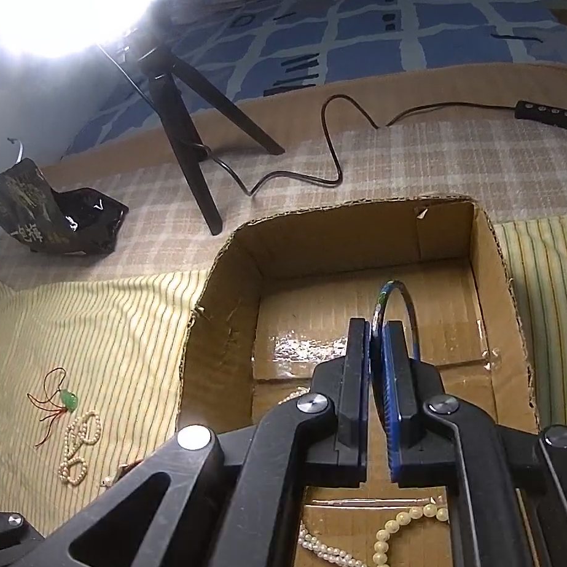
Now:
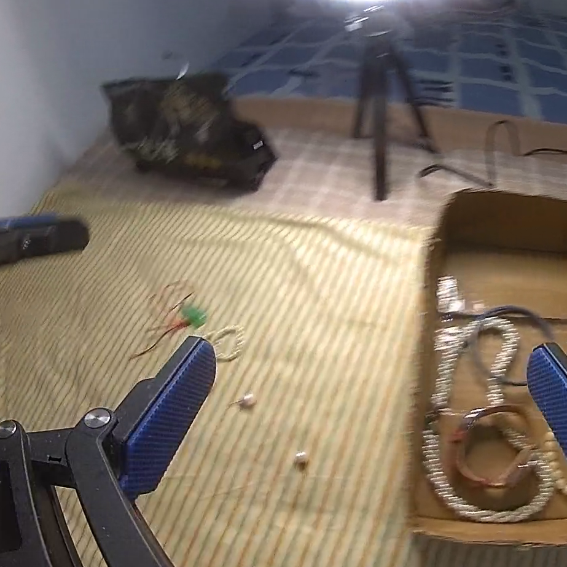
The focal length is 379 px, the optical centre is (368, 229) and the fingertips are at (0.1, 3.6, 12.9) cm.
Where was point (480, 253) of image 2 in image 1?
[311, 287]
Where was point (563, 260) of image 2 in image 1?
[422, 273]
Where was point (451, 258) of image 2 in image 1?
[269, 303]
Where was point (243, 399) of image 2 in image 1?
[106, 481]
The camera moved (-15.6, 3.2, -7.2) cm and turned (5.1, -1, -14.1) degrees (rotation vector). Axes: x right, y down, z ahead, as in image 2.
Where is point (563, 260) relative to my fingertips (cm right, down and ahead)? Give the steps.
Match in image 1: (422, 273)
Lens distortion: too large to triangulate
Estimated depth ≈ 32.6 cm
Right of the camera ≈ 18.6 cm
Down from the camera ≈ 2.9 cm
Offset = (right, down, depth) - fingertips = (18.6, 2.9, 32.6) - (0.1, 3.6, 12.9) = (18.5, -0.7, 19.7) cm
Between the fingers? no
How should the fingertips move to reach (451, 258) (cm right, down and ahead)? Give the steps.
Match in image 1: (269, 303)
Lens distortion: small
With the camera's turn undone = (269, 303) rotated by (-5.1, 1, 14.1) degrees = (255, 312)
Shift in x = 255 - 451 = -196 px
Pixels from centre = 255 - 368 = -113 px
Depth = (focal length * move right - pixels from centre * move ahead) / shift = (379 * (-15.6) - (-113) * (-7.2)) / (-196) = (-5912.4 - 813.6) / (-196) = -6726 / (-196) = 34.3 cm
Right of the camera ≈ 7.7 cm
Down from the camera ≈ 2.7 cm
Offset = (right, down, depth) - fingertips = (7.7, 2.7, 34.3) - (0.1, 3.6, 12.9) = (7.6, -0.9, 21.4) cm
Between the fingers? no
